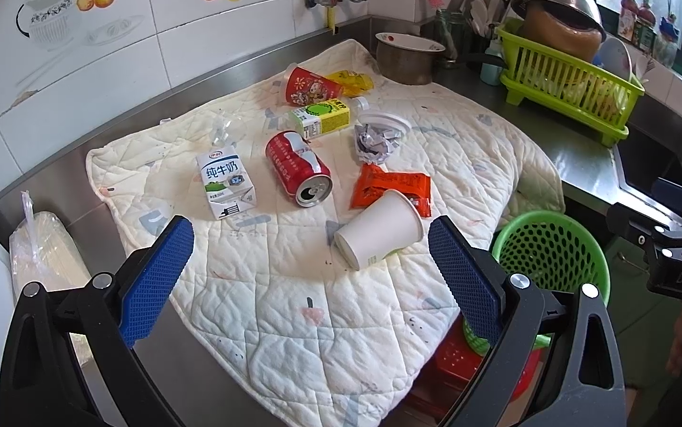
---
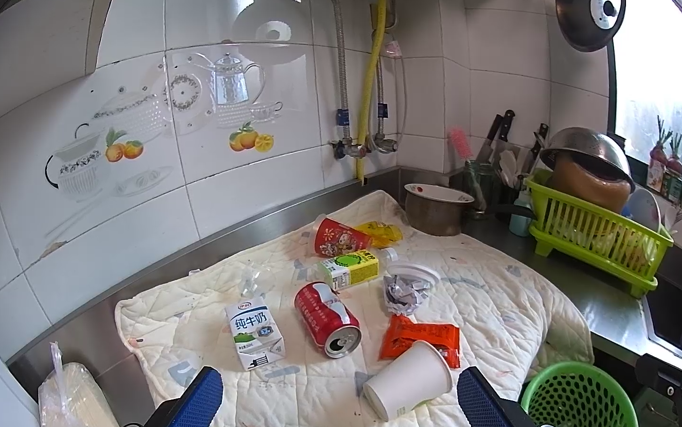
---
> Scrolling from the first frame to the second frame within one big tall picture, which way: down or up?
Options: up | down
up
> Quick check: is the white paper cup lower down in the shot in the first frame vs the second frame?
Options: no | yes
no
